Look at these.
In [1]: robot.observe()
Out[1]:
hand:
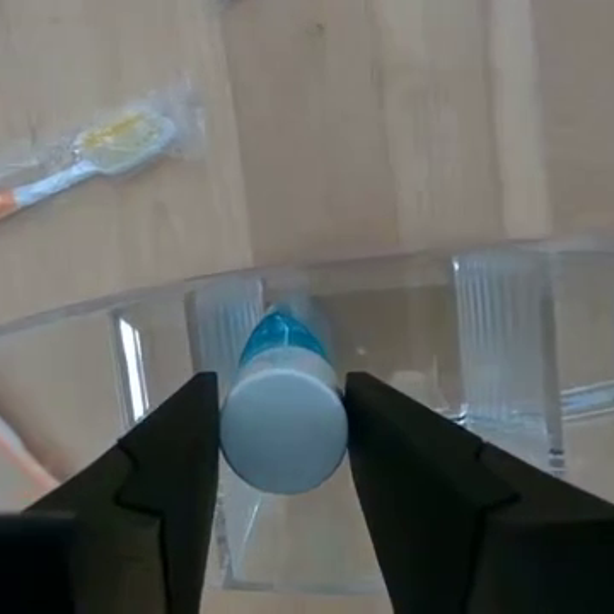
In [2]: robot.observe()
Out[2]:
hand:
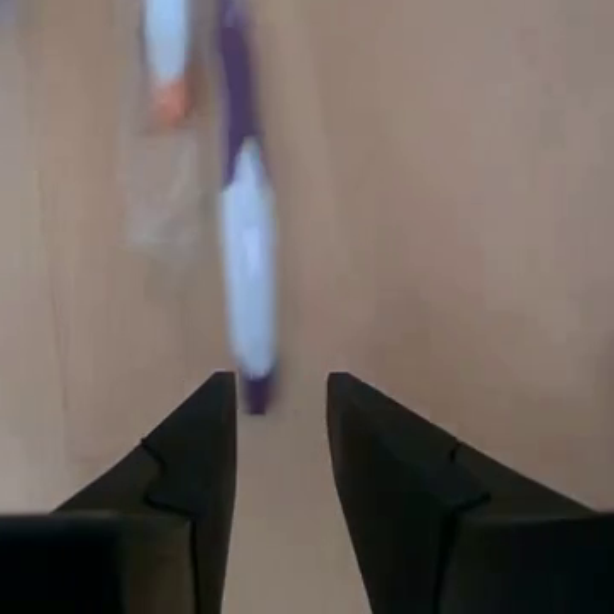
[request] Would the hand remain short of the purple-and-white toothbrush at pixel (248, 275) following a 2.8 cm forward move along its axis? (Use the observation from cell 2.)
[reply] yes
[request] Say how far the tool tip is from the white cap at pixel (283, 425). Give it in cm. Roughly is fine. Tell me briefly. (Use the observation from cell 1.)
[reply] 2 cm, roughly.
